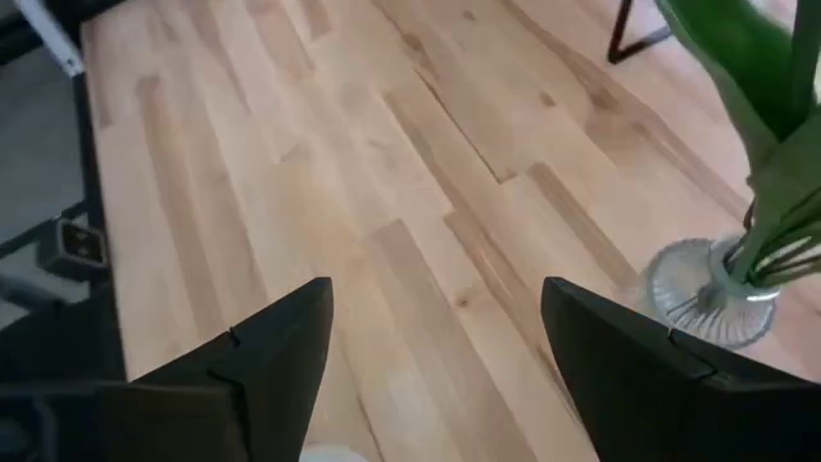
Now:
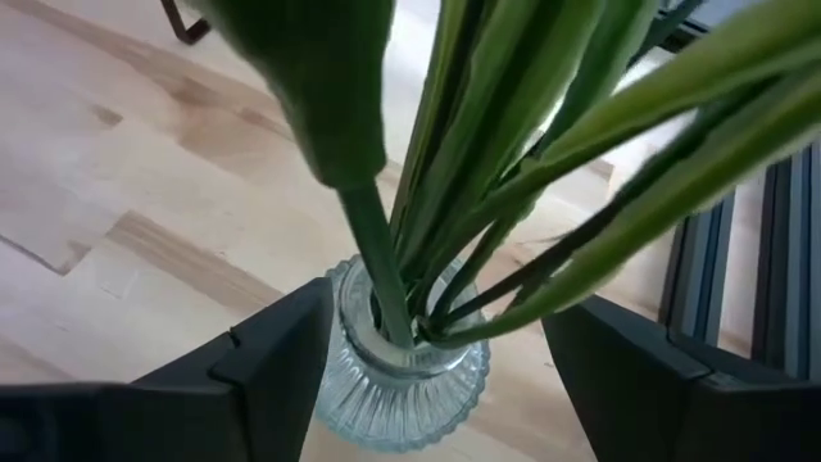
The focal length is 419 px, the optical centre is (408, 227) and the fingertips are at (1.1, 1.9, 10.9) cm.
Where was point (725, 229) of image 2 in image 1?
out of view
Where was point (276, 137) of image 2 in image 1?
[650, 147]
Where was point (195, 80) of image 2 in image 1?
[608, 91]
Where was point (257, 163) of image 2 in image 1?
[629, 160]
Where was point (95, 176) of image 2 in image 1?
[530, 135]
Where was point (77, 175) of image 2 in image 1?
[520, 131]
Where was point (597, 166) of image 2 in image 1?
out of view
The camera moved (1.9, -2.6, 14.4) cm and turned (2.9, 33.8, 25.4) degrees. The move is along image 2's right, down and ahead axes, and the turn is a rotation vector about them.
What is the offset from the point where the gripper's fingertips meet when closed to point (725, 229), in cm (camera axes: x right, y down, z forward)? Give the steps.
Match in image 1: out of view, so can't triangulate
Estimated depth ≈ 24.7 cm
Right of the camera ≈ 19.0 cm
Down from the camera ≈ 0.1 cm
From the fingertips = (right, down, depth) − fingertips = (19.0, 0.1, 24.7) − (1.1, 1.9, 10.9) = (17.9, -1.8, 13.8) cm
Would closing now pinch that exact spot? no
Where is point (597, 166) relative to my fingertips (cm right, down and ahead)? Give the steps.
Match in image 1: out of view, so can't triangulate
Estimated depth ≈ 27.4 cm
Right of the camera = (x − centre x) × depth ÷ focal length = (597 − 408) × 27.4 ÷ 419 = 12.4 cm
Down from the camera = (y − centre y) × depth ÷ focal length = (166 − 227) × 27.4 ÷ 419 = -4.0 cm
From the fingertips = (right, down, depth) − fingertips = (12.4, -4.0, 27.4) − (1.1, 1.9, 10.9) = (11.3, -5.9, 16.5) cm
Would closing now pinch that exact spot? no
